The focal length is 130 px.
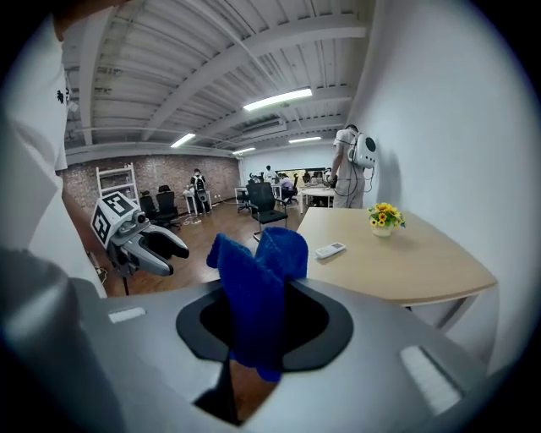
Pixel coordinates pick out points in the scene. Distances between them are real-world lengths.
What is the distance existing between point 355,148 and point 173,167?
4.89 m

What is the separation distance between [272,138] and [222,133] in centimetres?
199.8

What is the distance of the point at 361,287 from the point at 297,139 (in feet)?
15.27

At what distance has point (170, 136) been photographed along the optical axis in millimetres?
2972

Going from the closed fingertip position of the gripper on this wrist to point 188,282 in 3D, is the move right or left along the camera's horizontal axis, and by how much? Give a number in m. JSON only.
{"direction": "left", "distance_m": 0.950}

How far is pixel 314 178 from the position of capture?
11.081 feet

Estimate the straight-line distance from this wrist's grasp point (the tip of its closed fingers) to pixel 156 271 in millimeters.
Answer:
178

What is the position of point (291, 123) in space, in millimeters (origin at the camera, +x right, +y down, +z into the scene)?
(669, -2887, 3607)

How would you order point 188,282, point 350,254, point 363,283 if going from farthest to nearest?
point 188,282
point 350,254
point 363,283

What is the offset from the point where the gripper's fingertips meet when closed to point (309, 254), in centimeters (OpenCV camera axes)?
(17.0, 12.3, 39.5)

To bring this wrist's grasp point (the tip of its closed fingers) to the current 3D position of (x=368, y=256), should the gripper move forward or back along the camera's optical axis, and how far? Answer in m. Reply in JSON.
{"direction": "forward", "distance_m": 0.316}

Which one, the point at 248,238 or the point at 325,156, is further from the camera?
the point at 325,156

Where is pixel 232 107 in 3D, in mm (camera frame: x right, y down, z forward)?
(-908, -2473, 2454)

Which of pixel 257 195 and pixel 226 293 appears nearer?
pixel 226 293

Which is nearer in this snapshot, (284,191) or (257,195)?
(257,195)

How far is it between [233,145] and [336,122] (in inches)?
158.62

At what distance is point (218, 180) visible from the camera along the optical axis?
5.41 meters

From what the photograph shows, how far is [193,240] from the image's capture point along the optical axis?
7.395 ft

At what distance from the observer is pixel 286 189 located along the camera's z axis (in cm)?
434.5

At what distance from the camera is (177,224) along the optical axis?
3107mm

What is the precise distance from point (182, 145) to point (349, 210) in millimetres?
4965

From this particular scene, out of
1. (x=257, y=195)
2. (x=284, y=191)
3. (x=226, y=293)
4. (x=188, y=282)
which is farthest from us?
(x=284, y=191)

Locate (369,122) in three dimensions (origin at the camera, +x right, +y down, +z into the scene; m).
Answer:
(1.583, -1.439, 1.471)

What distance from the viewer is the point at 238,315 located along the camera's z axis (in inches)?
2.94

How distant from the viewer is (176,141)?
99.67 inches

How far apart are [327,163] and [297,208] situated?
2.30m

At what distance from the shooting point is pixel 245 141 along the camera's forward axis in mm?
4550
